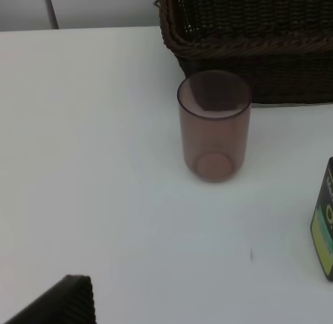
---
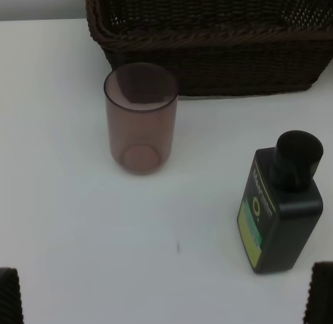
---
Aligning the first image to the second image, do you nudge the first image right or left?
Left
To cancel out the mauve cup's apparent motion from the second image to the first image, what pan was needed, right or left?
Right
